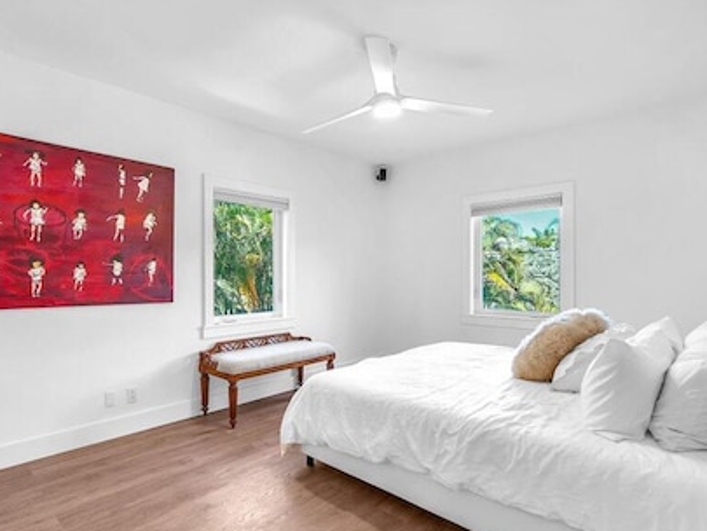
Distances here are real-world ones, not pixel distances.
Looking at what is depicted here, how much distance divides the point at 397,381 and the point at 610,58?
7.69 ft

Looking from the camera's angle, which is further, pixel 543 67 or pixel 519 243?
pixel 519 243

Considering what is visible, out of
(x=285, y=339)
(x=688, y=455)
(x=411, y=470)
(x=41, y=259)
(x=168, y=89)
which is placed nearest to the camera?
(x=688, y=455)

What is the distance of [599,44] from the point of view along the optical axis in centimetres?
281

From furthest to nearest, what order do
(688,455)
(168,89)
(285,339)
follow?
(285,339) > (168,89) > (688,455)

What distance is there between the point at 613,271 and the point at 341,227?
2500 millimetres

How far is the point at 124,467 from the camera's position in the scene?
2.61 m

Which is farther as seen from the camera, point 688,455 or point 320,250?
point 320,250

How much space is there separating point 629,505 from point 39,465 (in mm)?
3029

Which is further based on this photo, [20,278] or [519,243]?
[519,243]

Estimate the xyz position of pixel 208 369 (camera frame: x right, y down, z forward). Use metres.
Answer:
(-1.16, 0.82, 3.48)

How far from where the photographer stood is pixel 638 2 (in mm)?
2401

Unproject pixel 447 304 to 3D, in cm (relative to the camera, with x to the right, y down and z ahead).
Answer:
(95, 41, 491)

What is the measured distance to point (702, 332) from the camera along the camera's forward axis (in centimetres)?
252

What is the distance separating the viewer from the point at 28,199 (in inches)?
102

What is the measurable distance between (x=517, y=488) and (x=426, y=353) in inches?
57.2

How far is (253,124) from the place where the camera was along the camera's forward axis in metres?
3.97

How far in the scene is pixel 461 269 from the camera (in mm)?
4825

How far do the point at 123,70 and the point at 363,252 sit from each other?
3.11 metres

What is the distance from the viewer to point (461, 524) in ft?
6.86

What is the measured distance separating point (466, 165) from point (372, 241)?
1.32 m

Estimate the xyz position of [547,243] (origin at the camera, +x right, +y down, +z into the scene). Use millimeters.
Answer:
(1750, -198, 4447)

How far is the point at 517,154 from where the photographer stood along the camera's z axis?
4482 millimetres
